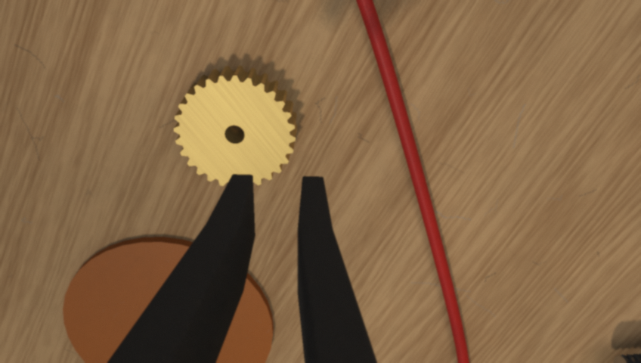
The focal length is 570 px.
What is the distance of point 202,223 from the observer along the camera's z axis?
0.775ft

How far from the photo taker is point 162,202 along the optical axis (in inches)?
9.13

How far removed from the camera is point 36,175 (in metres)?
0.23

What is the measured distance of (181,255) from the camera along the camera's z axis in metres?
0.24

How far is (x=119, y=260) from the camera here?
0.790 ft

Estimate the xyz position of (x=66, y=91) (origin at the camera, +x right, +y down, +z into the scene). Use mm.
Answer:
(-94, -33, 211)

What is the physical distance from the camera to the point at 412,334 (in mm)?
262

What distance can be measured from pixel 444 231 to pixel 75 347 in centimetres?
17.7

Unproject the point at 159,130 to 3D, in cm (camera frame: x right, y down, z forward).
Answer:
(-6.1, -1.9, 21.7)

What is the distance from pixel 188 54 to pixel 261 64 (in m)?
0.03

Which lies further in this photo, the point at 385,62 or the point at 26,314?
the point at 26,314

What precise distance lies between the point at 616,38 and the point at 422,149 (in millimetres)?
76

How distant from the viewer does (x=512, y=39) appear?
199 mm

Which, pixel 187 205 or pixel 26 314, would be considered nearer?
pixel 187 205

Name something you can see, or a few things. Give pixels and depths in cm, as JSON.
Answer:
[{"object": "coaster", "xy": [130, 289], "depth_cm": 24.8}, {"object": "gear", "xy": [241, 109], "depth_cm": 20.0}]

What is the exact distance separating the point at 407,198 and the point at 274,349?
9.9cm

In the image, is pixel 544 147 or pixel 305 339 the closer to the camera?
pixel 305 339

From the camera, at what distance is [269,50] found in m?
0.20
